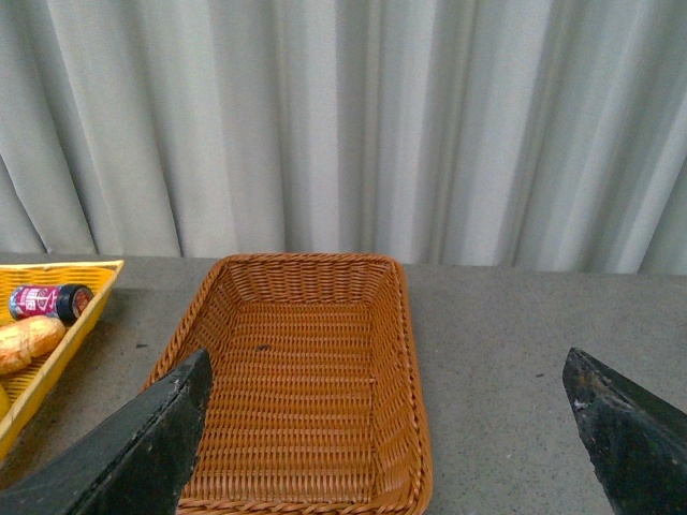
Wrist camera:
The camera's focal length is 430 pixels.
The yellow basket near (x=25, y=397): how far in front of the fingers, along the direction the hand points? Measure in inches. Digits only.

7.9

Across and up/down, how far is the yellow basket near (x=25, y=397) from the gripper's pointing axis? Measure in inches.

left by 12.0; down by 9.3

